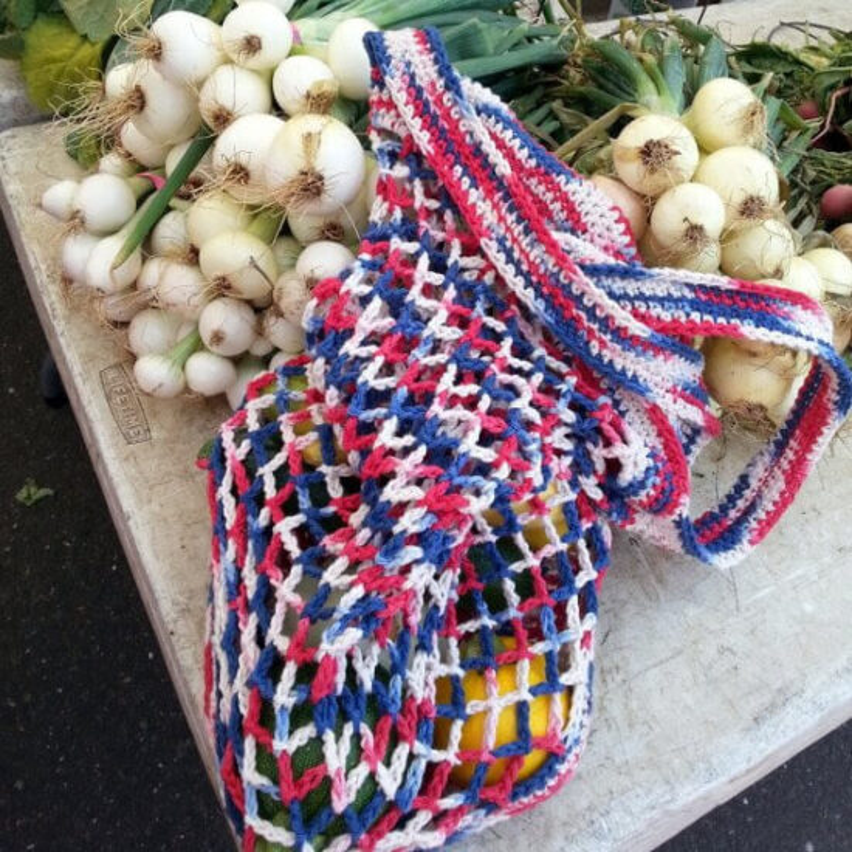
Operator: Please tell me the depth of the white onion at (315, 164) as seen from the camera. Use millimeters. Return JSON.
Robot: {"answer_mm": 733}
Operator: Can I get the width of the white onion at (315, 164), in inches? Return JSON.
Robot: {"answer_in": 2.4}
